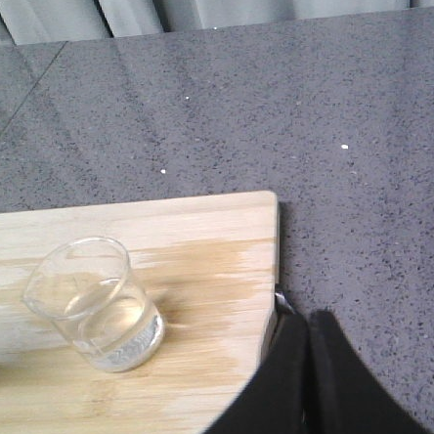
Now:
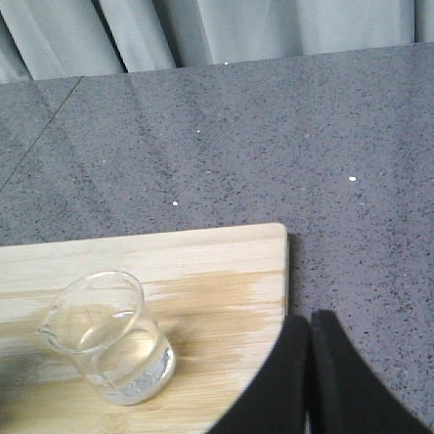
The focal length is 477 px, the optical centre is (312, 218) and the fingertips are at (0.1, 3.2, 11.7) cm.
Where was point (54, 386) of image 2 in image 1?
[41, 353]
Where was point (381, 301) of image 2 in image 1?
[372, 269]
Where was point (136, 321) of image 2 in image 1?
[122, 288]
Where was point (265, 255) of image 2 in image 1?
[255, 223]
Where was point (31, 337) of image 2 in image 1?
[17, 305]
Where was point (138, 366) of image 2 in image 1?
[125, 333]
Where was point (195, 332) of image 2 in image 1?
[184, 300]
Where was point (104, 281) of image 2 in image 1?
[89, 248]
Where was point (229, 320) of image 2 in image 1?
[218, 287]
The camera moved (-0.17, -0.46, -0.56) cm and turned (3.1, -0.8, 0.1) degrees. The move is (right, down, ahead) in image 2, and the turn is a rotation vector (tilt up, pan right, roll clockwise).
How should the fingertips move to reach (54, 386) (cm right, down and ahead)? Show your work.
Same point in image 1: (41, 353)
Lens distortion: small
With the camera's turn undone = (41, 353) rotated by (-3.1, 0.8, -0.1) degrees = (46, 381)
Shift in x = 46 − 54 = -8 px, too small to triangulate
Estimated depth ≈ 27.6 cm
Right of the camera ≈ -14.8 cm
Down from the camera ≈ 9.6 cm
From the fingertips = (right, down, depth) − fingertips = (-14.8, 9.6, 27.6) − (0.1, 3.2, 11.7) = (-14.9, 6.4, 15.9) cm
Between the fingers? no
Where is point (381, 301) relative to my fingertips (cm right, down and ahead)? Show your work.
Same point in image 1: (372, 269)
Lens distortion: small
With the camera's turn undone = (372, 269) rotated by (-3.1, 0.8, -0.1) degrees = (379, 295)
Shift in y = 295 − 301 = -6 px, too small to triangulate
Estimated depth ≈ 31.6 cm
Right of the camera = (x − centre x) × depth ÷ focal length = (381 − 312) × 31.6 ÷ 477 = 4.6 cm
Down from the camera = (y − centre y) × depth ÷ focal length = (301 − 218) × 31.6 ÷ 477 = 5.5 cm
From the fingertips = (right, down, depth) − fingertips = (4.6, 5.5, 31.6) − (0.1, 3.2, 11.7) = (4.5, 2.3, 19.9) cm
Between the fingers? no
